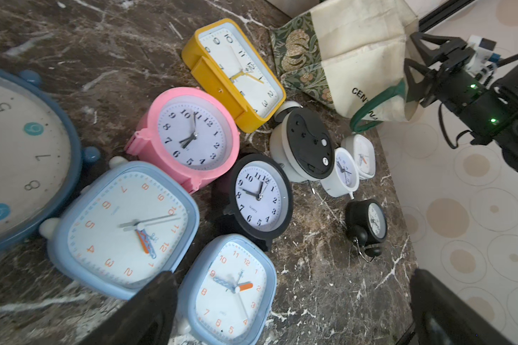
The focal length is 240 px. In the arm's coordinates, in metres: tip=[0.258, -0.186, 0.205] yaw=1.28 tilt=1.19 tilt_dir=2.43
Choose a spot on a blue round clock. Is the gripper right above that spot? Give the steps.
Blue round clock: pixel (21, 153)
Going straight down, the gripper lands at: (138, 294)
Error right in the picture ~ -0.109 m
Error up in the picture ~ 0.080 m
Picture right, in the arm's axes = (cos(yaw), sin(yaw)) = (cos(1.28), sin(1.28)) = (0.287, 0.958)
Picture up, in the arm's axes = (-sin(yaw), cos(yaw)) = (-0.958, 0.287)
Move = error right * picture right + error up * picture up = -0.109 * (0.287, 0.958) + 0.080 * (-0.958, 0.287) = (-0.108, -0.081) m
New position = tip + move = (0.258, -0.186) + (-0.108, -0.081) = (0.150, -0.267) m
Length of the move = sqrt((-0.108)**2 + (-0.081)**2) = 0.135 m
Lined up (within 0.02 m)? 0.135 >= 0.02, so no
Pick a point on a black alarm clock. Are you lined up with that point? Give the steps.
Black alarm clock: pixel (252, 196)
Going straight down, the gripper lands at: (138, 294)
Error right in the picture ~ 0.093 m
Error up in the picture ~ 0.103 m
Picture right, in the arm's axes = (cos(yaw), sin(yaw)) = (cos(1.28), sin(1.28)) = (0.287, 0.958)
Picture up, in the arm's axes = (-sin(yaw), cos(yaw)) = (-0.958, 0.287)
Move = error right * picture right + error up * picture up = 0.093 * (0.287, 0.958) + 0.103 * (-0.958, 0.287) = (-0.072, 0.119) m
New position = tip + move = (0.258, -0.186) + (-0.072, 0.119) = (0.186, -0.067) m
Length of the move = sqrt((-0.072)**2 + 0.119**2) = 0.139 m
Lined up (within 0.02 m)? 0.139 >= 0.02, so no
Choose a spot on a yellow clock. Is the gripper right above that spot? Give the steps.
Yellow clock: pixel (221, 58)
Going straight down, the gripper lands at: (138, 294)
Error right in the picture ~ 0.015 m
Error up in the picture ~ 0.277 m
Picture right, in the arm's axes = (cos(yaw), sin(yaw)) = (cos(1.28), sin(1.28)) = (0.287, 0.958)
Picture up, in the arm's axes = (-sin(yaw), cos(yaw)) = (-0.958, 0.287)
Move = error right * picture right + error up * picture up = 0.015 * (0.287, 0.958) + 0.277 * (-0.958, 0.287) = (-0.261, 0.094) m
New position = tip + move = (0.258, -0.186) + (-0.261, 0.094) = (-0.003, -0.092) m
Length of the move = sqrt((-0.261)**2 + 0.094**2) = 0.277 m
Lined up (within 0.02 m)? 0.277 >= 0.02, so no
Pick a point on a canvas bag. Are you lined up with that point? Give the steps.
Canvas bag: pixel (341, 49)
Going straight down, the gripper lands at: (138, 294)
Error right in the picture ~ 0.197 m
Error up in the picture ~ 0.375 m
Picture right, in the arm's axes = (cos(yaw), sin(yaw)) = (cos(1.28), sin(1.28)) = (0.287, 0.958)
Picture up, in the arm's axes = (-sin(yaw), cos(yaw)) = (-0.958, 0.287)
Move = error right * picture right + error up * picture up = 0.197 * (0.287, 0.958) + 0.375 * (-0.958, 0.287) = (-0.303, 0.296) m
New position = tip + move = (0.258, -0.186) + (-0.303, 0.296) = (-0.045, 0.110) m
Length of the move = sqrt((-0.303)**2 + 0.296**2) = 0.424 m
Lined up (within 0.02 m)? 0.424 >= 0.02, so no
